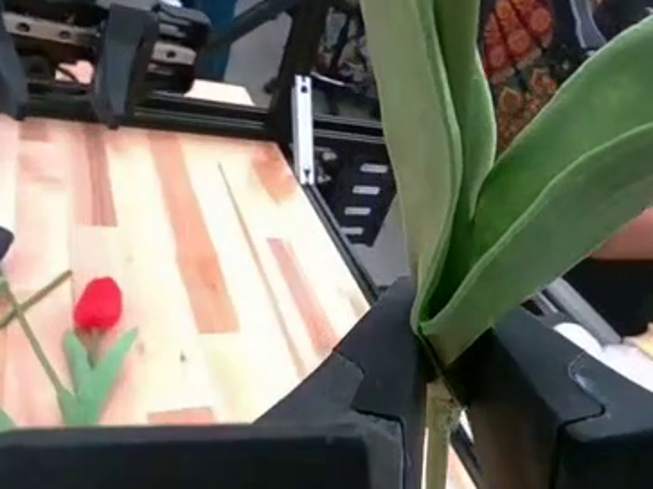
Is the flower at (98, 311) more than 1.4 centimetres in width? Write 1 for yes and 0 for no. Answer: 1
